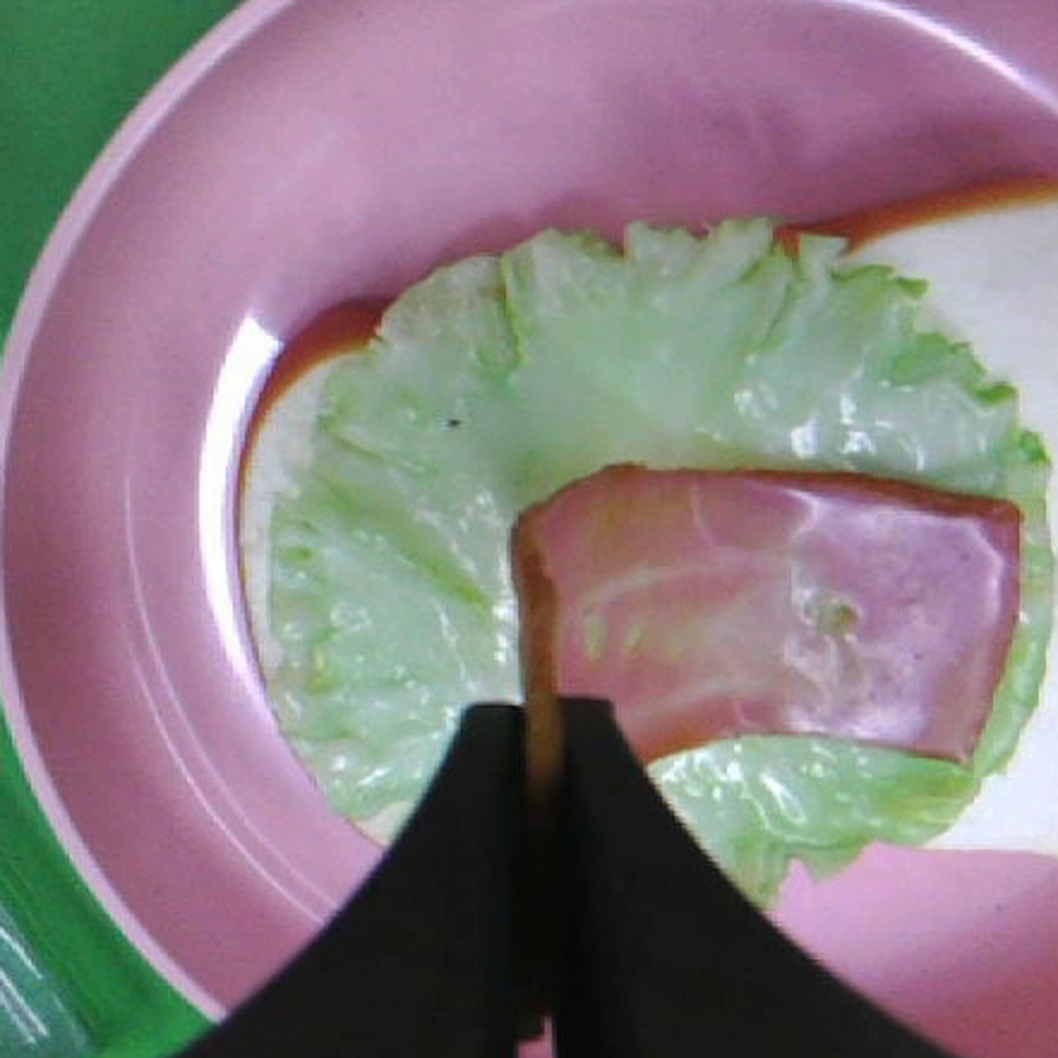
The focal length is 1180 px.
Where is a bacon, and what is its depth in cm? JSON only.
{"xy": [838, 605], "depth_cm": 16.6}
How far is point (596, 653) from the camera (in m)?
0.17
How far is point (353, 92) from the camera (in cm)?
16.5
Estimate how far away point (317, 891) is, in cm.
20.6
